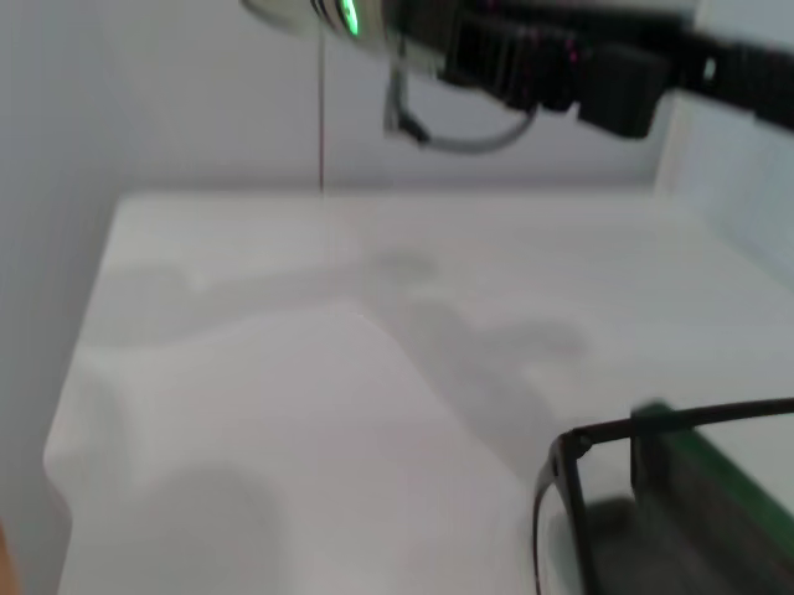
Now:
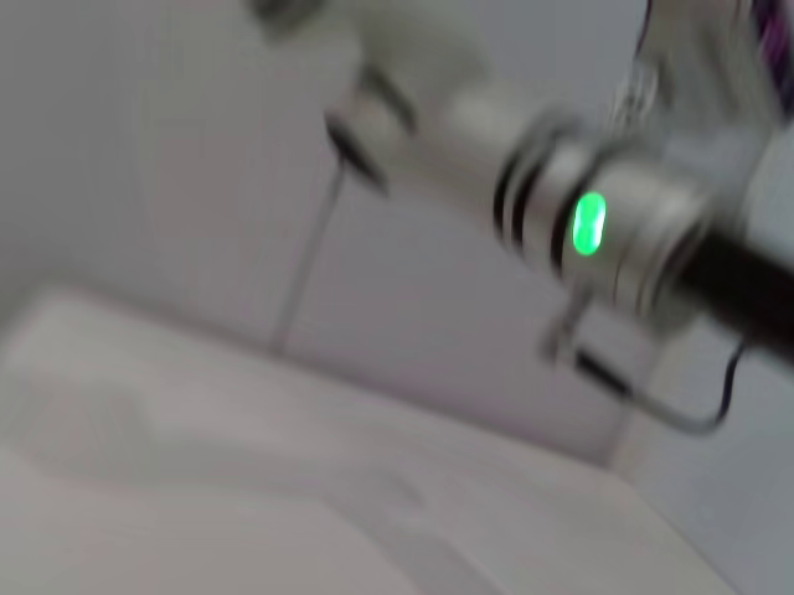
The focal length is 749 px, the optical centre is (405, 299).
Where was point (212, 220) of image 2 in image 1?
[227, 78]
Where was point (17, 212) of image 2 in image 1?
[64, 124]
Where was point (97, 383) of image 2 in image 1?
[185, 255]
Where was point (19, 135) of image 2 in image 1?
[37, 56]
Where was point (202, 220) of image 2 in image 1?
[219, 81]
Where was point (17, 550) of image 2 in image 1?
[174, 403]
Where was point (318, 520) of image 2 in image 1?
[391, 318]
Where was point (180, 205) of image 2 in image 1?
[195, 74]
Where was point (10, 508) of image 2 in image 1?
[157, 375]
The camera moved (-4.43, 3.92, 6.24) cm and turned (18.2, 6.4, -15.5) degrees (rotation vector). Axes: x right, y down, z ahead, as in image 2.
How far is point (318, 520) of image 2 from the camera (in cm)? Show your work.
In image 1: (391, 318)
Lens distortion: small
Without the rotation = (391, 318) rotated by (-18.2, -6.4, 15.5) degrees = (265, 548)
Shift in x = 265 - 318 = -53 px
Pixels from centre = 265 - 405 = -140 px
Depth = (focal length * move right - pixels from centre * move ahead) / shift = (749 * (-4.43) - (-140) * 6.24) / (-53) = (-3318.07 - (-873.6)) / (-53) = -2444.47 / (-53) = 46.1 cm
